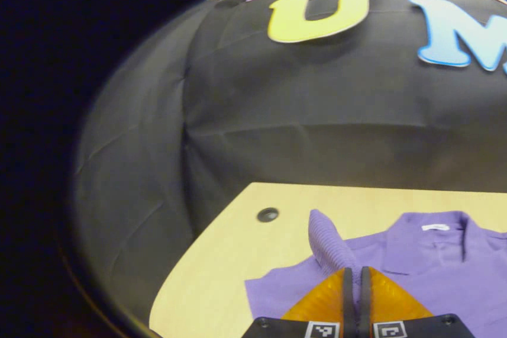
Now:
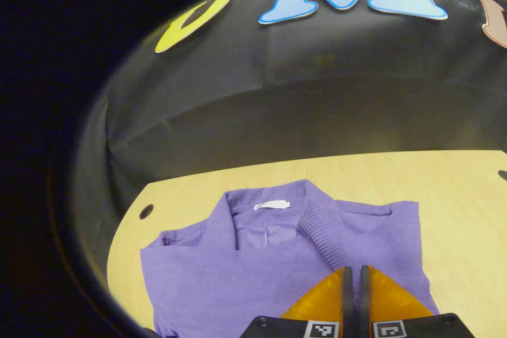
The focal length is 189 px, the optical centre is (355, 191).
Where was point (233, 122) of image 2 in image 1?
[388, 148]
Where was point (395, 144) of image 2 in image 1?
[501, 186]
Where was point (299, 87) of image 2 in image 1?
[453, 133]
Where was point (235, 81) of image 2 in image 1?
[397, 112]
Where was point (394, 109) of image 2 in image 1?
out of view
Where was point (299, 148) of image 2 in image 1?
[438, 180]
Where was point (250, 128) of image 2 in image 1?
[403, 157]
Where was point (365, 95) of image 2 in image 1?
[494, 148]
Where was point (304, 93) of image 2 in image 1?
[455, 139]
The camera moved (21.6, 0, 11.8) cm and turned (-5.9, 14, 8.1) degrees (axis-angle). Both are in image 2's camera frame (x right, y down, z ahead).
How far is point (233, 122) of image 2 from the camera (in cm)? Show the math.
Match in image 1: (388, 148)
Lens distortion: too large to triangulate
Estimated depth ≈ 32.8 cm
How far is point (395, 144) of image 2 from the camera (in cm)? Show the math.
Match in image 1: (501, 186)
Lens distortion: too large to triangulate
Estimated depth ≈ 41.0 cm
